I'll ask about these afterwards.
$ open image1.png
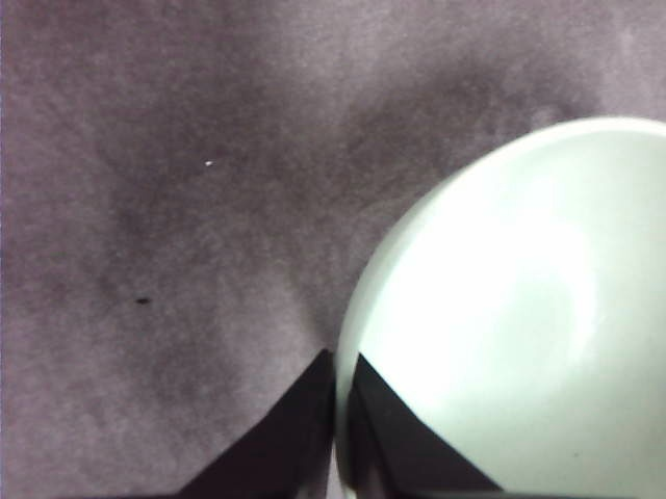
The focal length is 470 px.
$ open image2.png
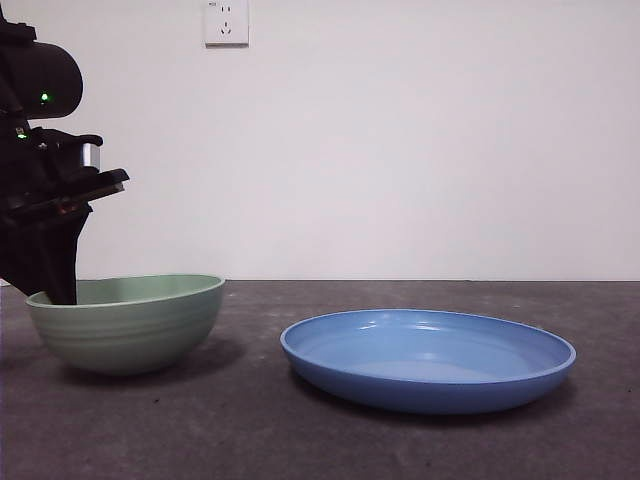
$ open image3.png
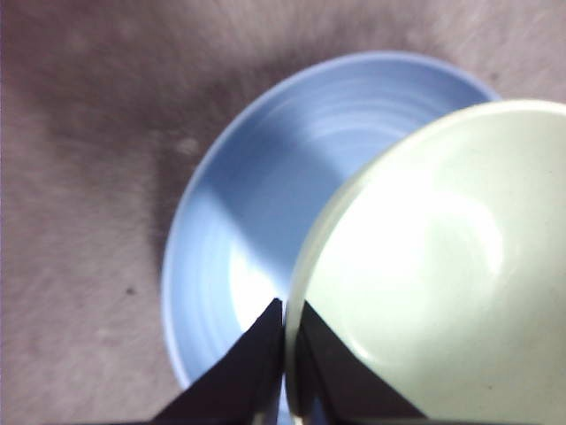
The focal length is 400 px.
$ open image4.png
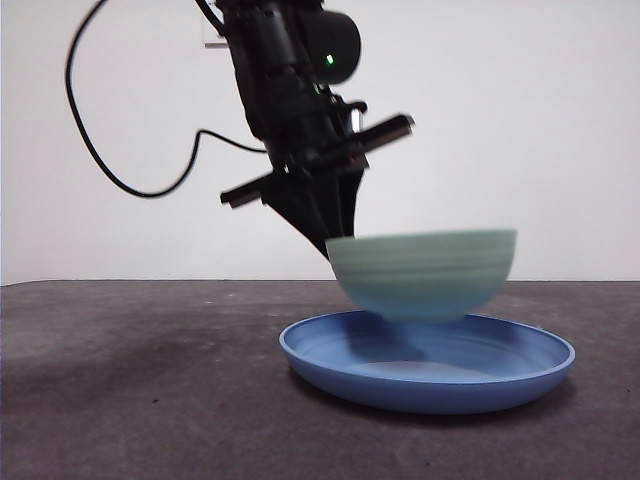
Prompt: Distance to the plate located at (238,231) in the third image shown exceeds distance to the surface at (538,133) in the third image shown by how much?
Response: about 2.1 in

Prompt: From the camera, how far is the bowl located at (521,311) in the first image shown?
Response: about 6.8 in

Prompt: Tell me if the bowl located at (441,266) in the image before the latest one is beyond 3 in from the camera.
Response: yep

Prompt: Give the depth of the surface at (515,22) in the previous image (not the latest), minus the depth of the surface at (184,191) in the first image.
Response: 2.8 in

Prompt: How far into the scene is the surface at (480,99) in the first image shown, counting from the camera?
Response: about 6.7 in

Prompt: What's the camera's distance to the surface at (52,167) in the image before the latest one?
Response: about 6.5 in

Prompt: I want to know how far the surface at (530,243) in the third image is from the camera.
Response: about 6.3 in

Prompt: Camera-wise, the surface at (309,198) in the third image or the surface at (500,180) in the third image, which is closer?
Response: the surface at (500,180) in the third image

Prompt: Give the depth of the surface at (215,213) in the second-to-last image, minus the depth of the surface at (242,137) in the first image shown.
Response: 0.9 in

